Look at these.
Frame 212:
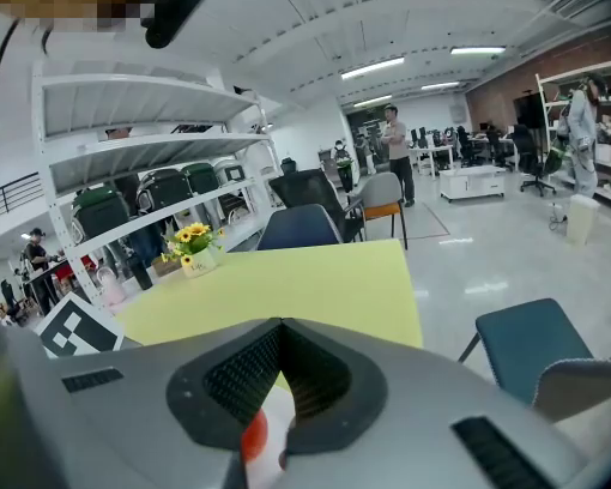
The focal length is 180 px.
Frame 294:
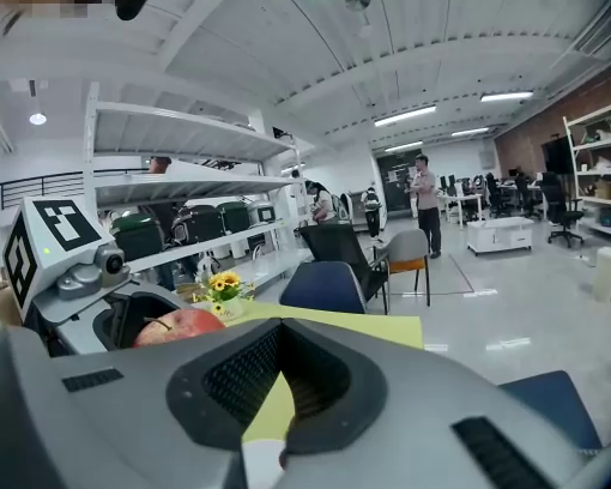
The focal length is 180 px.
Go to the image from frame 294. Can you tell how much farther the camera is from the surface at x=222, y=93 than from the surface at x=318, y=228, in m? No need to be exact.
It's 0.3 m deeper.

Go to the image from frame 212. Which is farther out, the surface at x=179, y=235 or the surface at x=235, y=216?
That's the surface at x=235, y=216.

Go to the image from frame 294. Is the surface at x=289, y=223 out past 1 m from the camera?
yep

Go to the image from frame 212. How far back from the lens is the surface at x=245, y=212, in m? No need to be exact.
Around 2.5 m.

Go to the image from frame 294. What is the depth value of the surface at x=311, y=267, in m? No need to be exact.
1.0 m.

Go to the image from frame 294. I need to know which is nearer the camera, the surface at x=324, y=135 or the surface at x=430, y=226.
That would be the surface at x=430, y=226.

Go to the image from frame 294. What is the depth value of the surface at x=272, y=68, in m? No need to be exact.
Looks like 1.7 m.

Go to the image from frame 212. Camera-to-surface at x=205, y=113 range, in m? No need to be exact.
Roughly 1.5 m.

